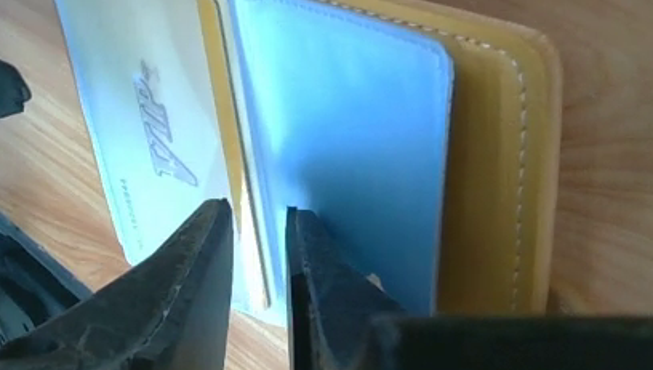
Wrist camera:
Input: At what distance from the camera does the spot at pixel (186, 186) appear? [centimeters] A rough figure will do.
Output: 17 centimeters
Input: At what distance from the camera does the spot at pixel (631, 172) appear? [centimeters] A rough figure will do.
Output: 11 centimeters
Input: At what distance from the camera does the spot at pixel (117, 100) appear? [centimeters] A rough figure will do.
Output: 18 centimeters
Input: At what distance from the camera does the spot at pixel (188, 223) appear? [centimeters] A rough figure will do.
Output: 13 centimeters
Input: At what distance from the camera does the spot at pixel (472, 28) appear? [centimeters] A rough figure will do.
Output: 10 centimeters
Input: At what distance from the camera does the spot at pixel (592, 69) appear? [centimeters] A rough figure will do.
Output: 11 centimeters
